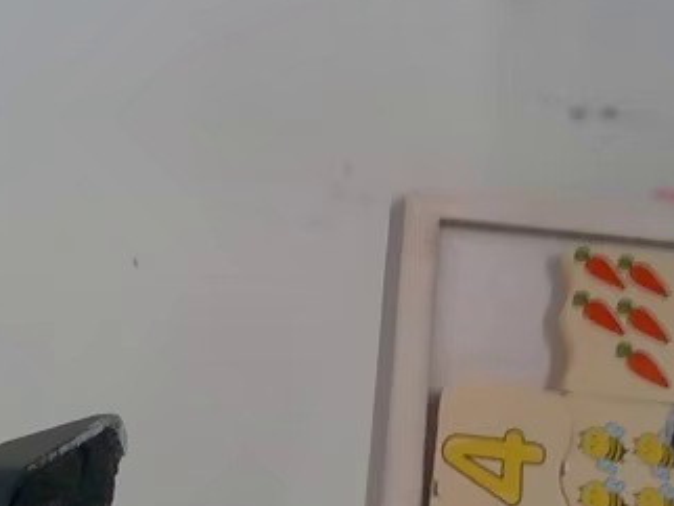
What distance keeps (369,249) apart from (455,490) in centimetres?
6.0

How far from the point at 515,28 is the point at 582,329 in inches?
3.46

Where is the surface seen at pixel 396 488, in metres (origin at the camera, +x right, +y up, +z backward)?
(0.012, -0.049, -0.169)

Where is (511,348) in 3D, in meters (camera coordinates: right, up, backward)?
(0.039, -0.021, -0.184)

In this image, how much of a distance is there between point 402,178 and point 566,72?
5.5 cm

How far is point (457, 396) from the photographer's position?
17.8 cm

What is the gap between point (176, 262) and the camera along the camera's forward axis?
192 millimetres

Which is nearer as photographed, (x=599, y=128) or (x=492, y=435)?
(x=492, y=435)

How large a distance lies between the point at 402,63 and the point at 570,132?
0.152 ft

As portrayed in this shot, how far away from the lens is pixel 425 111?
0.704 ft

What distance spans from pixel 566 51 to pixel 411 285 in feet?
0.27

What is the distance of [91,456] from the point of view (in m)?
0.09

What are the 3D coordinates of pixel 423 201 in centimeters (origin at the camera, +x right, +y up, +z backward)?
(2.1, 1.2, -20.2)

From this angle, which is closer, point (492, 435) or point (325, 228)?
point (492, 435)

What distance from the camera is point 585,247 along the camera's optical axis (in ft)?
0.64

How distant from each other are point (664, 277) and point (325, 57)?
0.10 metres

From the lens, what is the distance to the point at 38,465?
0.245 ft

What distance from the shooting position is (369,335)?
18.6 centimetres

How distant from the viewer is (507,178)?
0.21 m

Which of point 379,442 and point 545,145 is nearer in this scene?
point 379,442

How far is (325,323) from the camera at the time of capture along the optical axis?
0.19 m
